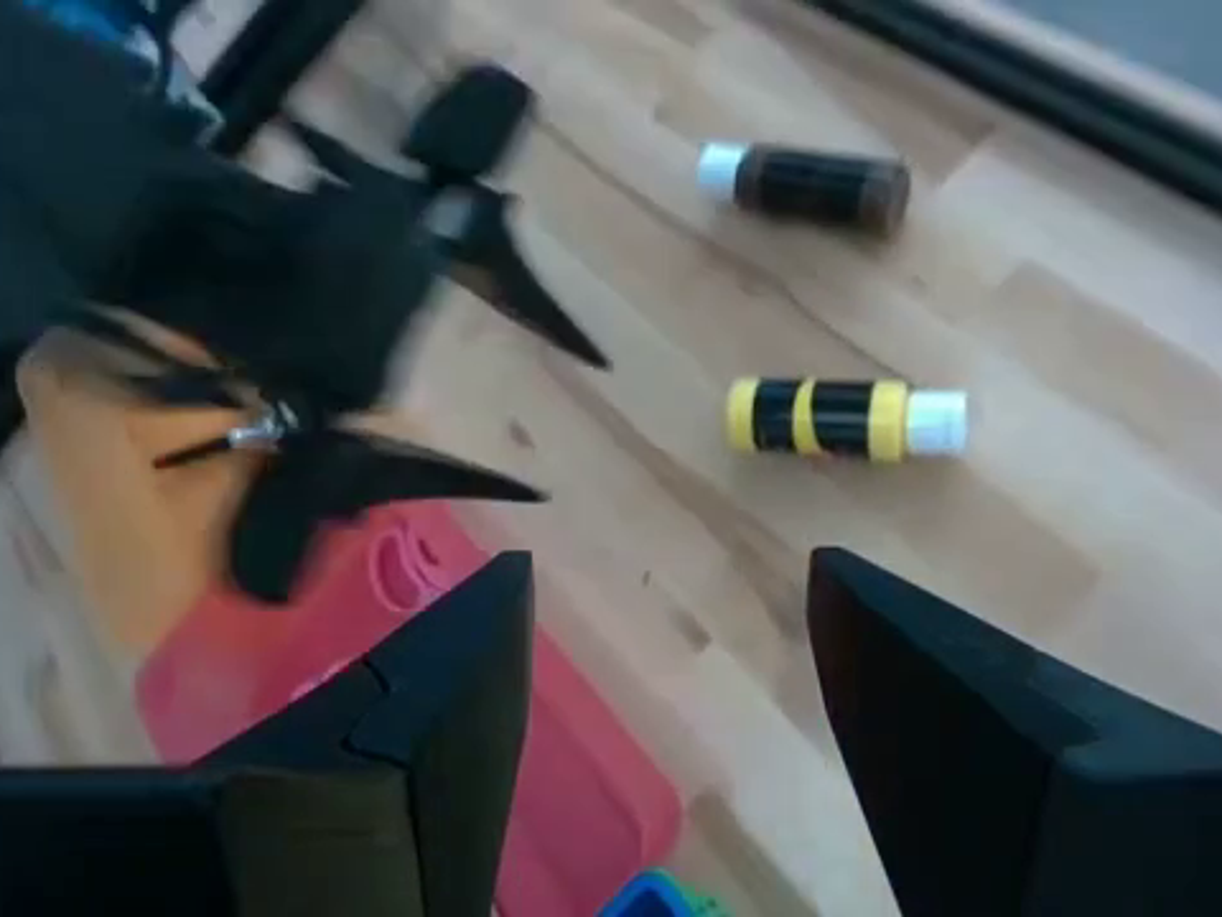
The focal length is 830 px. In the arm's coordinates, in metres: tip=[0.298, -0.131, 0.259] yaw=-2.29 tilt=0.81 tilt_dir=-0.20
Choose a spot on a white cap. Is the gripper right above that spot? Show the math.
White cap: pixel (938, 408)
Going straight down, the gripper lands at: (943, 686)
Error right in the image ≈ 0.015 m
Error up in the image ≈ 0.107 m
Image right, in the arm's axes = (cos(yaw), sin(yaw)) = (cos(-2.29), sin(-2.29)) = (-0.659, -0.752)
Image up, in the arm's axes = (-sin(yaw), cos(yaw)) = (0.752, -0.659)
Move = error right * image right + error up * image up = 0.015 * (-0.659, -0.752) + 0.107 * (0.752, -0.659) = (0.071, -0.082) m
Goal = tip + move = (0.298, -0.131) + (0.071, -0.082) = (0.369, -0.213) m
Length of the move = sqrt(0.071^2 + (-0.082)^2) = 0.108 m
Lined up (within 0.02 m)? 0.108 >= 0.02, so no
